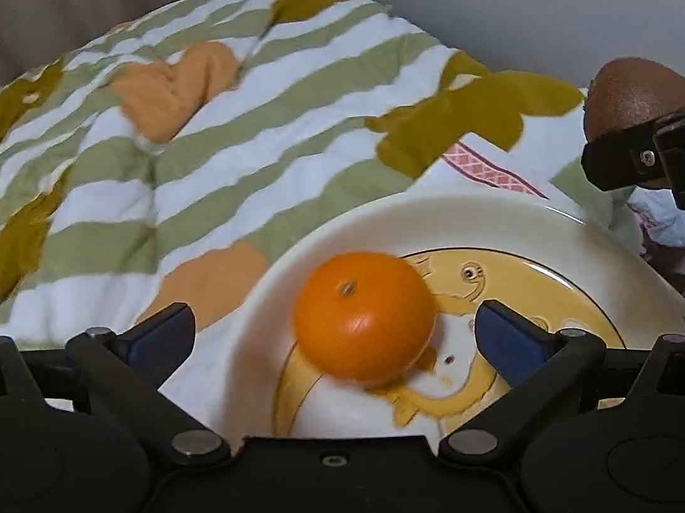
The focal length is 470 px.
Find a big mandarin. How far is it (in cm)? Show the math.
Position in the image: (366, 312)
Opposite edges: (306, 283), (423, 350)
Size in the image = sqrt((423 - 306)^2 + (350 - 283)^2) = 135 px
Real size ≈ 5.5 cm
Depth = focal length * real size / size in the image = 470 * 5.5 / 135 = 19.1 cm
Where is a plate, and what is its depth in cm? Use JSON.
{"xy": [477, 244], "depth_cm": 23.1}
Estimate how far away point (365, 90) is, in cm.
65.5
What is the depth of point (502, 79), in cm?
47.1
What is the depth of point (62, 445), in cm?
5.4
